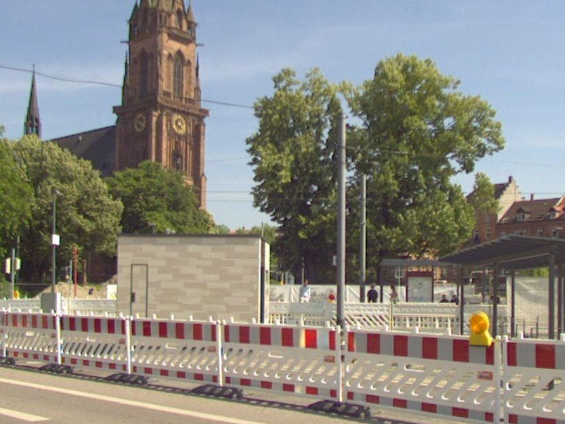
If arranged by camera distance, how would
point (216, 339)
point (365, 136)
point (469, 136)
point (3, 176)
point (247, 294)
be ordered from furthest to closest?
point (365, 136)
point (3, 176)
point (469, 136)
point (247, 294)
point (216, 339)

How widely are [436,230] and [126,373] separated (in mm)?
44236

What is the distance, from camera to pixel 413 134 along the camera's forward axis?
58.5 m

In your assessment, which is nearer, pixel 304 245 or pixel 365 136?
pixel 304 245

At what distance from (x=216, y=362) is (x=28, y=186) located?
2408 inches

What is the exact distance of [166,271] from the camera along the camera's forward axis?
17692 millimetres

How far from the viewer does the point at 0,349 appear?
1082 centimetres

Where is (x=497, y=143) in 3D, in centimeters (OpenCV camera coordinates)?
(1686, -510, 5621)

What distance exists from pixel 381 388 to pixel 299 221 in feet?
143

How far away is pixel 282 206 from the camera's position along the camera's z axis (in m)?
57.9

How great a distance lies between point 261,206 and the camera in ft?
194

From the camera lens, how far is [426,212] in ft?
178

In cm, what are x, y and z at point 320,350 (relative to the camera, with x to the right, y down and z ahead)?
(50, 178, 920)

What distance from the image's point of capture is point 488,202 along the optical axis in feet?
198

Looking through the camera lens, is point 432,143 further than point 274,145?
No

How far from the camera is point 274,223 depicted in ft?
198

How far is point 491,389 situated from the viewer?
10834 mm

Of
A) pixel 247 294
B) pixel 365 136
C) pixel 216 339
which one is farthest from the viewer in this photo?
pixel 365 136

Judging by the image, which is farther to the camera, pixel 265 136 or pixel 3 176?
pixel 265 136

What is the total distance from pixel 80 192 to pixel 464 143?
38.5m

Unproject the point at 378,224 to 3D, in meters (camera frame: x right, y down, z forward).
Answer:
(7.53, 1.04, 55.71)

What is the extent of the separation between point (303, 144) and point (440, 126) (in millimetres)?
11018

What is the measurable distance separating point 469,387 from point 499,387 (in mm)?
1972
